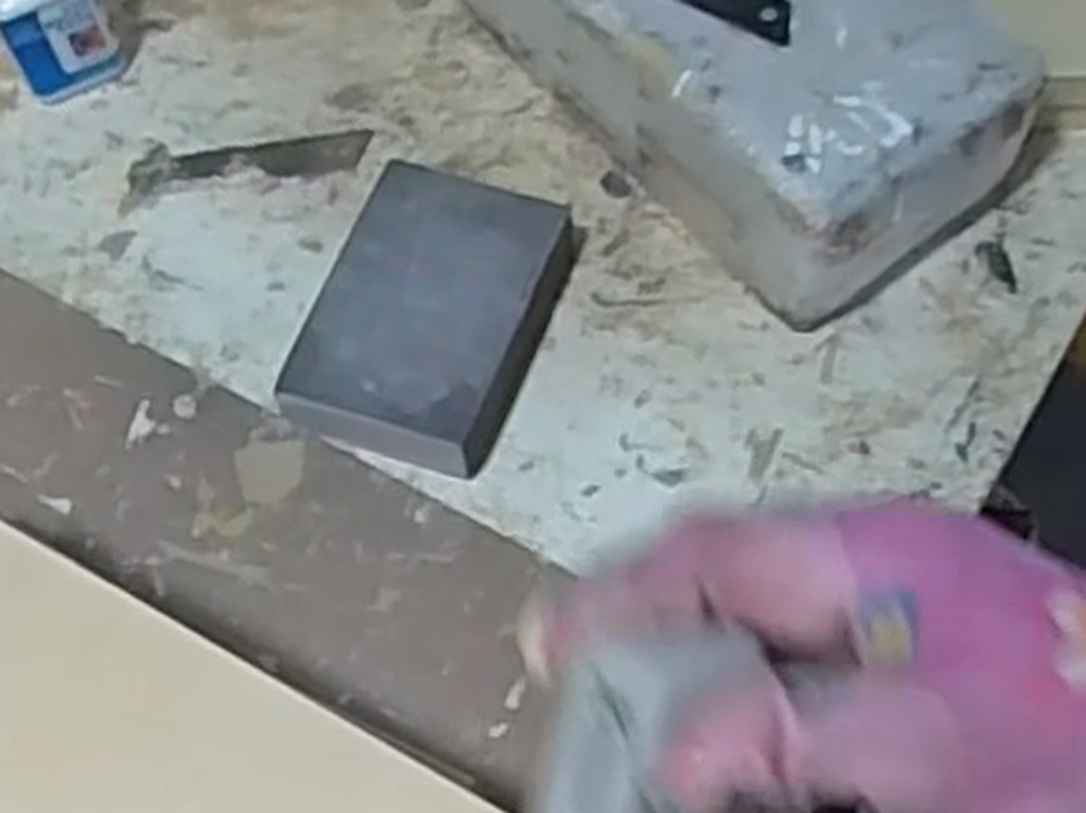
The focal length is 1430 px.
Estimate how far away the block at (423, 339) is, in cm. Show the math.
Opposite edges: (487, 185), (367, 451)
Actual size ≈ 9.9 cm
Size in the image = √((487 - 367)² + (451 - 185)²) = 292 px
Distance from the camera = focal length × actual size / size in the image = 1430 × 9.9 / 292 = 48.5 cm
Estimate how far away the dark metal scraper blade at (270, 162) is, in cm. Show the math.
Opposite edges: (126, 181), (373, 135)
Actual size ≈ 9.4 cm
Size in the image = √((373 - 126)² + (181 - 135)²) = 251 px
Distance from the camera = focal length × actual size / size in the image = 1430 × 9.4 / 251 = 53.6 cm
